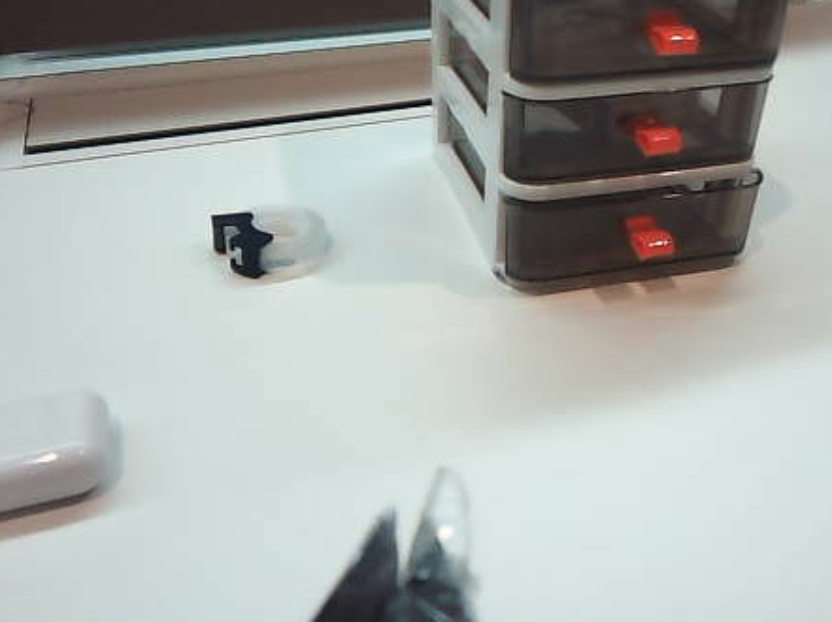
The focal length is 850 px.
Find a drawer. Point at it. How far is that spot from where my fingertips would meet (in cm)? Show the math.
Where the fingertips would meet: pixel (407, 549), depth ≈ 9.5 cm
Drawer: pixel (698, 127), depth ≈ 39.3 cm
Forward = object depth − fingertip depth = 39.3 − 9.5 = 29.8 cm
Right of the fingertips ≈ 10.4 cm
Down from the fingertips ≈ -7.4 cm
Distance = √(forward² + right² + down²) = √(29.8² + 10.4² + (-7.4)²) = 32.4 cm
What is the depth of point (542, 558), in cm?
28.2
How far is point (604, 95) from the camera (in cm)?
37.0
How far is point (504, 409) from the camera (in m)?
0.342
